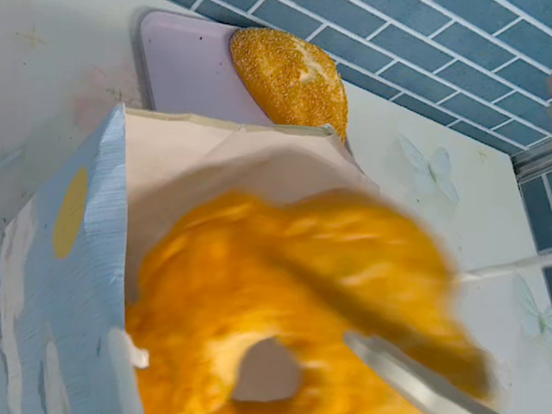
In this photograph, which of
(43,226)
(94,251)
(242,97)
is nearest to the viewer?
(94,251)

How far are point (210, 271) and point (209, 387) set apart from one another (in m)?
0.034

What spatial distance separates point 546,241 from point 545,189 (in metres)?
0.080

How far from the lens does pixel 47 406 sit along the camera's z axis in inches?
6.02

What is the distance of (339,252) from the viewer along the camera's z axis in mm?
184

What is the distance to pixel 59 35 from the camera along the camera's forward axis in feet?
1.566

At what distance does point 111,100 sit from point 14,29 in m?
0.108

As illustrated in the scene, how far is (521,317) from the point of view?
833 millimetres

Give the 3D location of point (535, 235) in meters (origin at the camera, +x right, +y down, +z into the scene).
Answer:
(0.399, 0.042, 1.003)

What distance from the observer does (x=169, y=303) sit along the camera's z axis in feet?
0.571

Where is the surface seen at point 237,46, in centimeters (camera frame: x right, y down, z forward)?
(-4.6, -16.4, 59.4)

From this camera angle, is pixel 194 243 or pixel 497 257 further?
pixel 497 257

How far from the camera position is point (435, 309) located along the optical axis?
0.608 feet

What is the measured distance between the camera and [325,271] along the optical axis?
18.2 cm

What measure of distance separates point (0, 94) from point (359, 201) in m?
0.353

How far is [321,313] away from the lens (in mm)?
177

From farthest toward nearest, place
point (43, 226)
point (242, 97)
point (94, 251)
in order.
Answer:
point (242, 97)
point (43, 226)
point (94, 251)

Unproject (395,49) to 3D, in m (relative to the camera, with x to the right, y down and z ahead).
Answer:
(0.143, -0.188, 0.741)

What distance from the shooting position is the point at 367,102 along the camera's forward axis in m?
0.769

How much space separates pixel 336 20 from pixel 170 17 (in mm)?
214

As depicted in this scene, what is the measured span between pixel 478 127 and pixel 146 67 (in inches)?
23.22

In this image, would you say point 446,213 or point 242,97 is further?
point 446,213

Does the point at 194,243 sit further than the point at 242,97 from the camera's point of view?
No
